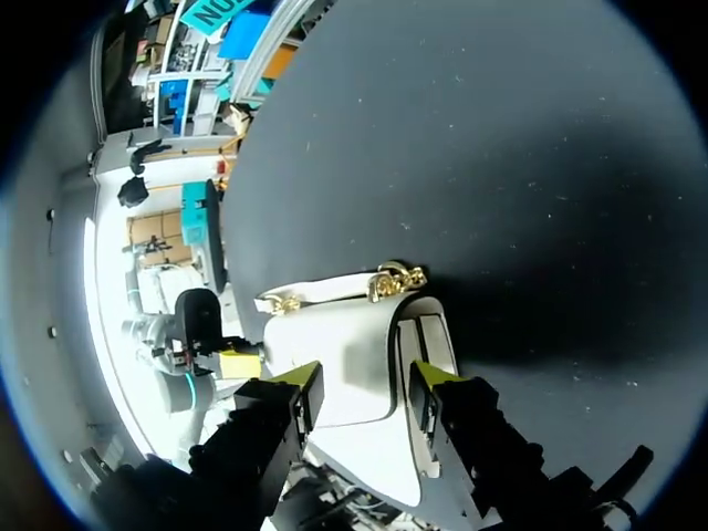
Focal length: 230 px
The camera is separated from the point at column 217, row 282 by 43.6 in.
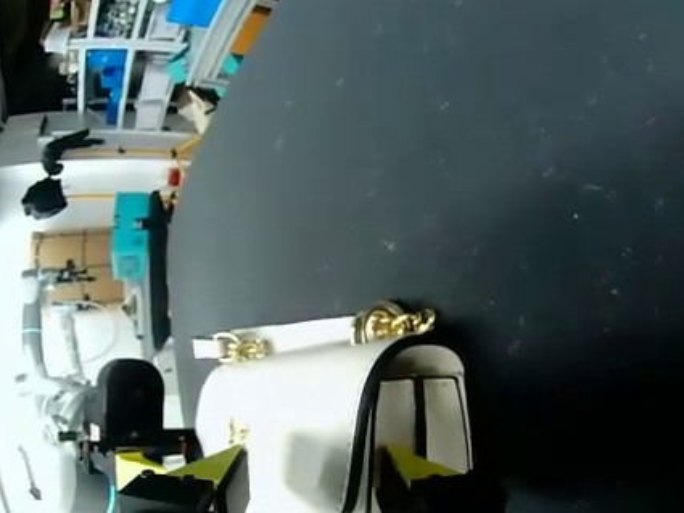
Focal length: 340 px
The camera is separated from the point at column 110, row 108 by 99.1 in.
